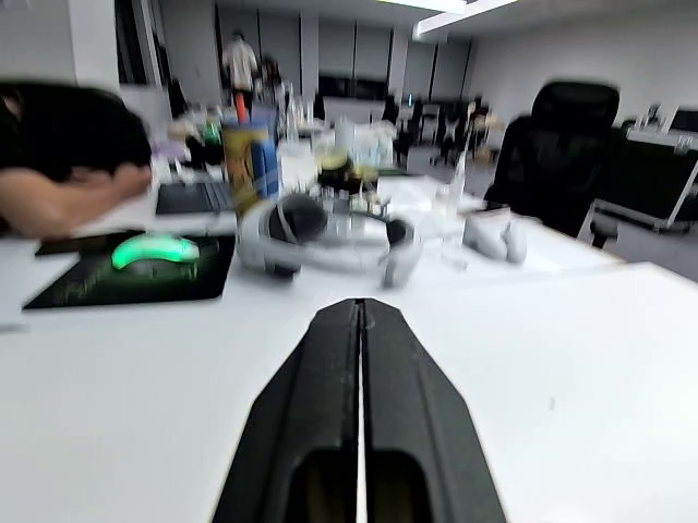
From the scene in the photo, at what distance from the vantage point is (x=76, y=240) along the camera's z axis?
609 millimetres

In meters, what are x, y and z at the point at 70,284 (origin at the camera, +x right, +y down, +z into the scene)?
(-0.412, -0.002, 0.476)

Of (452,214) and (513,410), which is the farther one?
(452,214)

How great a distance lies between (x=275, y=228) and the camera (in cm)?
50.4

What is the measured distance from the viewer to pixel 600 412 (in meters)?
0.33

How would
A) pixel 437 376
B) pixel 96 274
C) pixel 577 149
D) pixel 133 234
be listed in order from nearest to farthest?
1. pixel 437 376
2. pixel 96 274
3. pixel 133 234
4. pixel 577 149

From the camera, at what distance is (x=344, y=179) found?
41.76 inches

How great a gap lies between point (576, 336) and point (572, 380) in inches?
3.99

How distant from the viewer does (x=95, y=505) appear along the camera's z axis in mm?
221

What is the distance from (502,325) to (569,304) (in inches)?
5.74

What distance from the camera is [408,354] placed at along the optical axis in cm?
6.8

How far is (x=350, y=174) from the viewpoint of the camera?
1.05 metres

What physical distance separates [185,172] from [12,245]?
0.54 metres

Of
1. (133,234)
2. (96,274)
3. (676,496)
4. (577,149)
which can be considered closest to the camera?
(676,496)

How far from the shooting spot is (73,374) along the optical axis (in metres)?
0.32

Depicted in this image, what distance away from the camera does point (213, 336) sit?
0.39 meters

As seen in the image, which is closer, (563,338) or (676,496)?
(676,496)

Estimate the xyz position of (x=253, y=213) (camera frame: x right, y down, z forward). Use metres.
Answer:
(-0.169, -0.120, 0.543)

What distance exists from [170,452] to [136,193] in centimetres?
81.6

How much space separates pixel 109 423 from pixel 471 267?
0.56 metres

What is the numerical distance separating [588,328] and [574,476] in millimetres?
255

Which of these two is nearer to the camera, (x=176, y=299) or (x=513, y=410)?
(x=513, y=410)

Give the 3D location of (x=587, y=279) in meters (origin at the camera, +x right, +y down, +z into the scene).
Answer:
(0.416, -0.012, 0.597)
